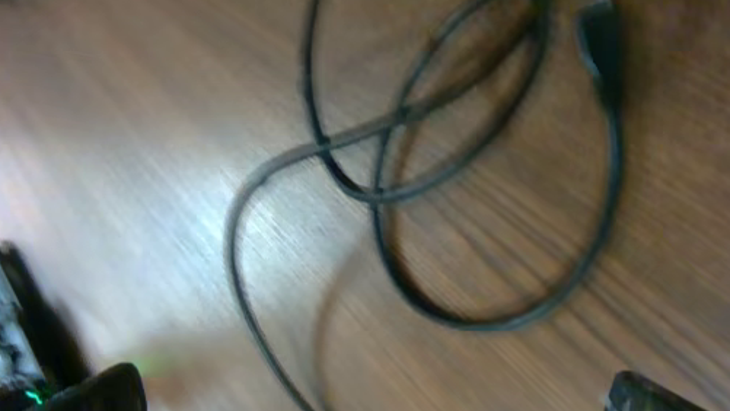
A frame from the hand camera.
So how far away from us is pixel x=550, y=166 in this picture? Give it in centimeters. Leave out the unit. 19.6
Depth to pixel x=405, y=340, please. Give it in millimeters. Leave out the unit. 235
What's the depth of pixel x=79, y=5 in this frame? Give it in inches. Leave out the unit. 17.1
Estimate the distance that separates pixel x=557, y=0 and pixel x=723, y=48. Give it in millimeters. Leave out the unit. 64
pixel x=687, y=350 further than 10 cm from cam yes
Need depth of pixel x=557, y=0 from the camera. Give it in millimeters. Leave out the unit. 196
